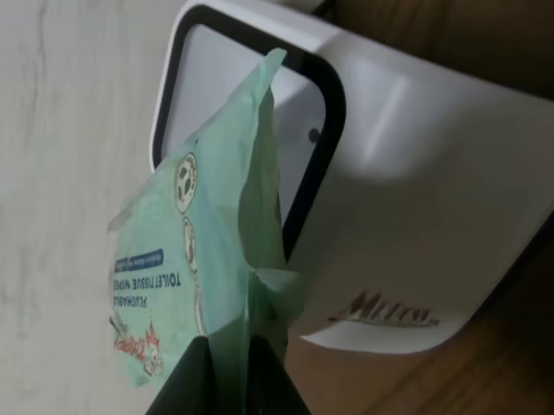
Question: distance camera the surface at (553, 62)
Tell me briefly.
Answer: It's about 13.3 cm away.

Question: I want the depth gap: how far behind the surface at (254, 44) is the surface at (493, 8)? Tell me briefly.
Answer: It's 2.4 cm farther away.

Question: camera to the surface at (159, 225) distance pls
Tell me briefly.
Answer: About 11.7 cm from the camera.

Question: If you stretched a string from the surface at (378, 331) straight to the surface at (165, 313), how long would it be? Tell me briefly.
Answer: Around 6.6 cm.

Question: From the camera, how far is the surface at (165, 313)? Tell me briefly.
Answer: 11.7 cm from the camera.

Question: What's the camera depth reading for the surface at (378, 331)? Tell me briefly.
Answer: Close to 13.8 cm.

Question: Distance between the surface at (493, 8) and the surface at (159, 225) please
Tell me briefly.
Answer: About 13.0 cm apart.

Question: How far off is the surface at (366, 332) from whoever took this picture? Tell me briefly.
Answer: Maybe 13.8 cm.

